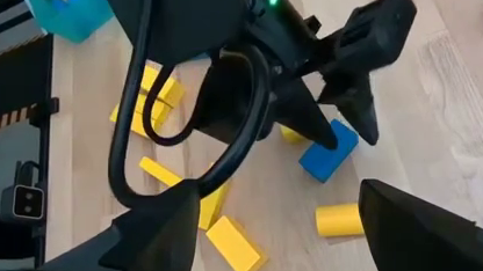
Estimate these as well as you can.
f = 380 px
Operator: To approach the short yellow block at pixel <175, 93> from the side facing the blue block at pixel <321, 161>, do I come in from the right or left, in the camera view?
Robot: Right
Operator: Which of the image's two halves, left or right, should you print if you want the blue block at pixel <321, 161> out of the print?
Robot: Left
